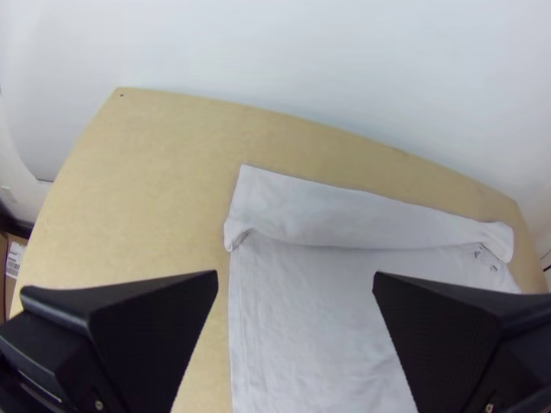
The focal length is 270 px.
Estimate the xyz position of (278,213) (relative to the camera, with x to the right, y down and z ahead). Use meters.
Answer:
(0.004, 0.008, 0.340)

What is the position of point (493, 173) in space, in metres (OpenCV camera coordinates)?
(0.699, -0.112, 0.637)

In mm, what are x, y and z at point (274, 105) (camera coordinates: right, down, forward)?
(-4, -195, 484)

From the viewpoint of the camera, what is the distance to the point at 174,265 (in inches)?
10.62

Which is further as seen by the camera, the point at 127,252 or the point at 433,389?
the point at 127,252

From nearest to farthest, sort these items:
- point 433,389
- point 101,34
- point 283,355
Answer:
point 433,389 → point 283,355 → point 101,34

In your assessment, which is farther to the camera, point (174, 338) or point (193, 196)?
point (193, 196)

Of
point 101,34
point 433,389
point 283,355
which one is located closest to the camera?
point 433,389

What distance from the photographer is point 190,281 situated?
84mm

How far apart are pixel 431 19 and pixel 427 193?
348 mm

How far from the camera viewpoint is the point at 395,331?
0.081m

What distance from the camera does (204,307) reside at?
0.307ft

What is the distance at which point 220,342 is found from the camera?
0.779ft

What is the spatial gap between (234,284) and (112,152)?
25.6cm

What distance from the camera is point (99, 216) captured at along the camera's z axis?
0.890 ft

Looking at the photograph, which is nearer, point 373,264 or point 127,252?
point 127,252

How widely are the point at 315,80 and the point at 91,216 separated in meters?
0.418

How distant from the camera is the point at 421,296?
0.222 ft

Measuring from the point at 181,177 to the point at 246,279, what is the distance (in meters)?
0.160

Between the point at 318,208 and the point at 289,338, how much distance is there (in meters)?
0.179

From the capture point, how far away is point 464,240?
1.435ft

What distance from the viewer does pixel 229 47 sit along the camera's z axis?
0.376 meters

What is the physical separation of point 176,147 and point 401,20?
0.416m
